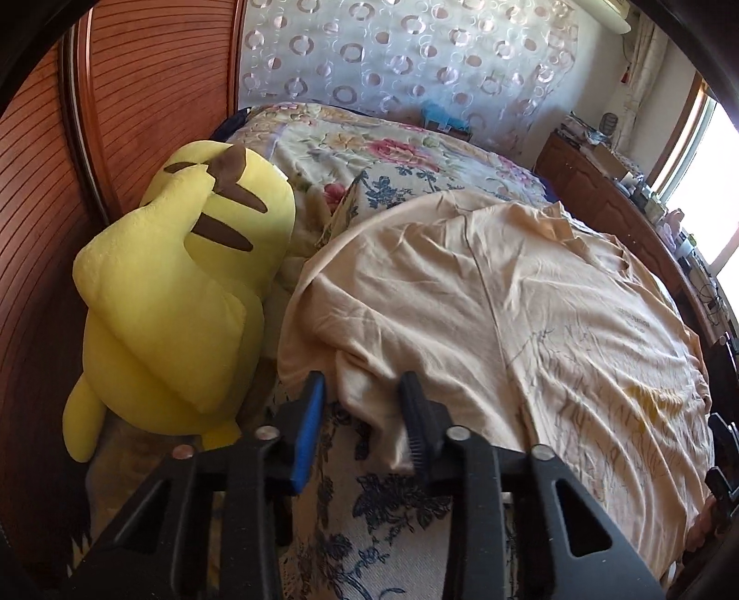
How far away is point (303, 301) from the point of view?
146 mm

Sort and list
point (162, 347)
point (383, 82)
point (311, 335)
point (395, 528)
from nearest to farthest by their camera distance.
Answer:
point (395, 528) < point (311, 335) < point (162, 347) < point (383, 82)

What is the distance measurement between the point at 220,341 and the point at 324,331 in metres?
0.131

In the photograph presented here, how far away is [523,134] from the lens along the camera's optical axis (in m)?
1.555

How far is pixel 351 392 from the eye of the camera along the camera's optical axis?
0.112 m

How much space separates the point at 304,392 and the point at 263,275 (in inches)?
10.83

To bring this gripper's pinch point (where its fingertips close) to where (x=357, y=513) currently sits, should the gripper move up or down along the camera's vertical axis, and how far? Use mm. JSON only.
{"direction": "down", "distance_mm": 47}

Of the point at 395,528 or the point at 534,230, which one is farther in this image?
the point at 534,230

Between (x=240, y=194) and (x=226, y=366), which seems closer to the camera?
(x=226, y=366)

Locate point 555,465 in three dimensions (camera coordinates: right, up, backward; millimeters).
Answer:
(54, -43, -57)

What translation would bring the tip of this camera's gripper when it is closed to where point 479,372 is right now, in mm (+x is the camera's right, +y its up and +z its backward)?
(58, 4, 0)

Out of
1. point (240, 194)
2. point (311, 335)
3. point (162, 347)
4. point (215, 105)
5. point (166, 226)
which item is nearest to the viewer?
point (311, 335)

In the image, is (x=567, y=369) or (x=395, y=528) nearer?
(x=395, y=528)

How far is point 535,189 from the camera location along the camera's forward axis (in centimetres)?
105.5

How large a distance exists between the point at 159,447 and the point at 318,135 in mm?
972

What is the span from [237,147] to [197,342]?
243mm

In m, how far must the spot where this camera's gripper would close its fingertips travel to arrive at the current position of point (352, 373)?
0.017

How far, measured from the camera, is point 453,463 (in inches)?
2.67

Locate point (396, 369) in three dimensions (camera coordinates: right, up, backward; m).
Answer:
(0.015, -0.025, -0.120)

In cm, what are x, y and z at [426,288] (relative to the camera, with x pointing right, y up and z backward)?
(3.6, 1.3, -16.1)

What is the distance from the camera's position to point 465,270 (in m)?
0.174

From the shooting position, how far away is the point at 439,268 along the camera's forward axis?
6.75 inches

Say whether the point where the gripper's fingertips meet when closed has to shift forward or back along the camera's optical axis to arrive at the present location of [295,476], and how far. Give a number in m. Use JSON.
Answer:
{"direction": "back", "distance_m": 0.066}

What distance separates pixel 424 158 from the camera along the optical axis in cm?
91.1

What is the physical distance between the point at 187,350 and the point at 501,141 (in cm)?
223.2

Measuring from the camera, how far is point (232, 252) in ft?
0.957

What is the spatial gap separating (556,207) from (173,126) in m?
0.798
